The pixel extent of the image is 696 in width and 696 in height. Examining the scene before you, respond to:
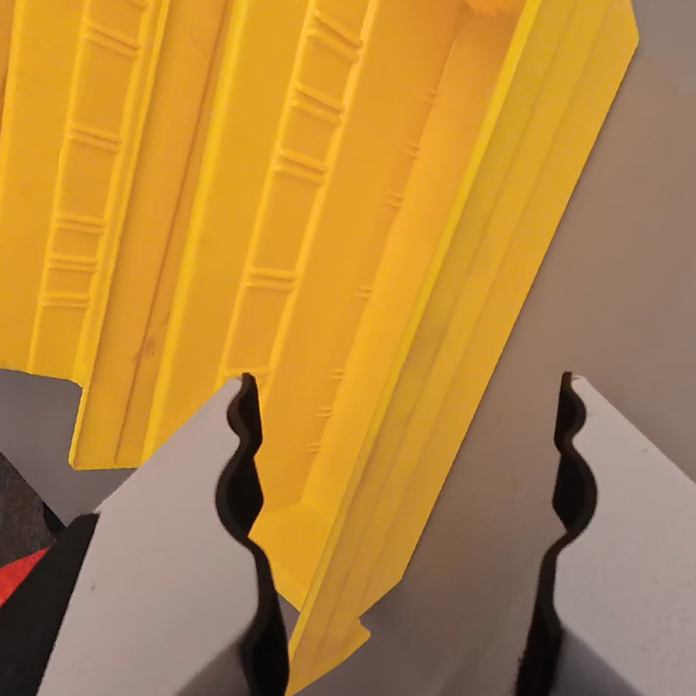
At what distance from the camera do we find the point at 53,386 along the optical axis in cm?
51.1

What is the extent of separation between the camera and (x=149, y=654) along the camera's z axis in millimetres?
67

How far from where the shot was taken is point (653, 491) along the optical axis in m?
0.09

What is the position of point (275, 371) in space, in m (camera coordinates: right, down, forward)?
(-0.030, 0.013, 0.267)

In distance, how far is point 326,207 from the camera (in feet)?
0.82

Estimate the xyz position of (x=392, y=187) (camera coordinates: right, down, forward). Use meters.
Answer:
(0.024, -0.072, 0.272)

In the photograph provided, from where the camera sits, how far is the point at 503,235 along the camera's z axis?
7.27 inches

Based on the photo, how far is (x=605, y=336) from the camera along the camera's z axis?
0.729ft

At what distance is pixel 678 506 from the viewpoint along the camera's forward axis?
8.1cm

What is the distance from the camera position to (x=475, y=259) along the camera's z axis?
0.17 meters

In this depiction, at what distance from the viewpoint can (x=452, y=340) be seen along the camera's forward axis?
0.19 metres
